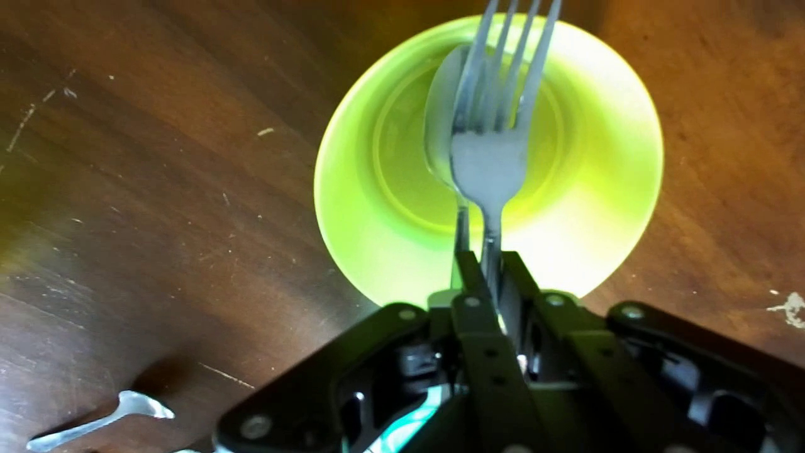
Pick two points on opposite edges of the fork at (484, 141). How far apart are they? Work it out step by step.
Actual size ≈ 2.7 cm
Endpoints: (453, 135), (527, 151)
Apparent size = √((527 − 453)² + (151 − 135)²) = 76 px
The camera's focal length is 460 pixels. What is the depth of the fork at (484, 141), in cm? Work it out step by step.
Depth = focal length × actual size ÷ apparent size = 460 × 2.7 ÷ 76 = 16.3 cm
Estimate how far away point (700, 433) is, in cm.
7.3
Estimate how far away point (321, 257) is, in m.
0.232
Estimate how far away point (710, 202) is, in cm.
21.9
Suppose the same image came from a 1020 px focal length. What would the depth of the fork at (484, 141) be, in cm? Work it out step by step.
Depth = focal length × actual size ÷ apparent size = 1020 × 2.7 ÷ 76 = 36.2 cm
